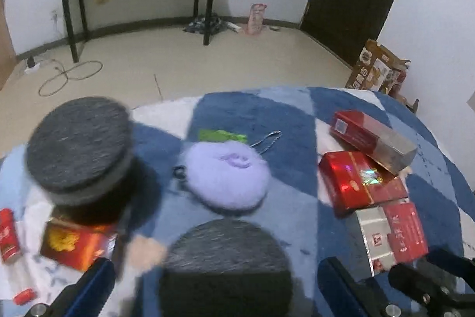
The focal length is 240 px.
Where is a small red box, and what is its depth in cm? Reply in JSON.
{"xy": [73, 245], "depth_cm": 13.0}
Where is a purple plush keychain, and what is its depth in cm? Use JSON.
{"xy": [226, 177], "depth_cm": 16.4}
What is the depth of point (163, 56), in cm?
114.9
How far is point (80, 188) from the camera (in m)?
0.104
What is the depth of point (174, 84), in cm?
102.1
